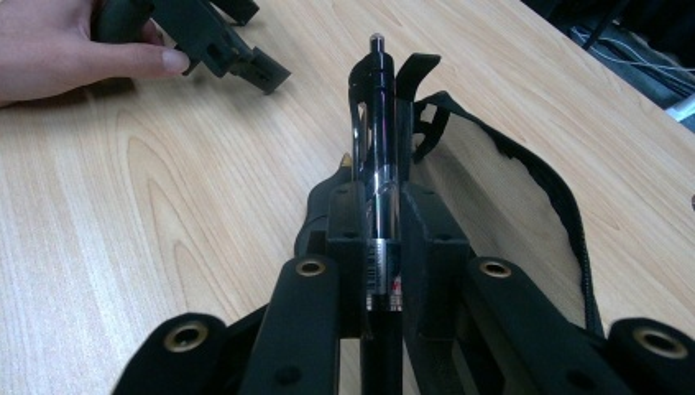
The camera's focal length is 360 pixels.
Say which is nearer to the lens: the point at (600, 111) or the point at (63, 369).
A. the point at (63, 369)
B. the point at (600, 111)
A. the point at (63, 369)
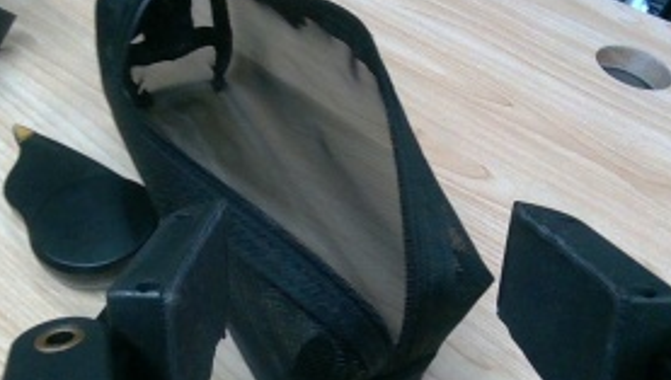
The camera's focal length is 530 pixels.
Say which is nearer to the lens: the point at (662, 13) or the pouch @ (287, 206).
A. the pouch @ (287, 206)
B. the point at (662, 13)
A. the pouch @ (287, 206)
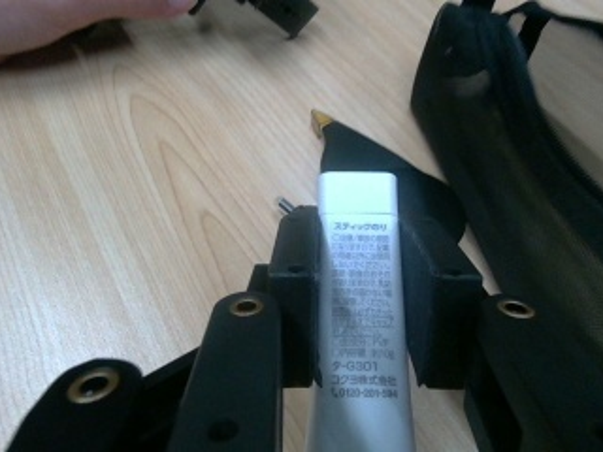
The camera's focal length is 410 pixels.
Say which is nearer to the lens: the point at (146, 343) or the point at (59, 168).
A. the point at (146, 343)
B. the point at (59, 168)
A. the point at (146, 343)
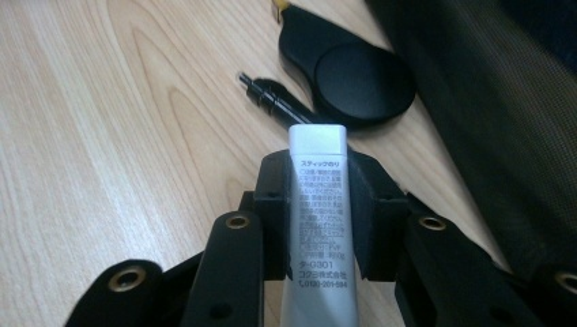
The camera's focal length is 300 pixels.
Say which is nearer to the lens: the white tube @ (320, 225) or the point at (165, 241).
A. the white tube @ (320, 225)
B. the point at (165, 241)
A. the white tube @ (320, 225)
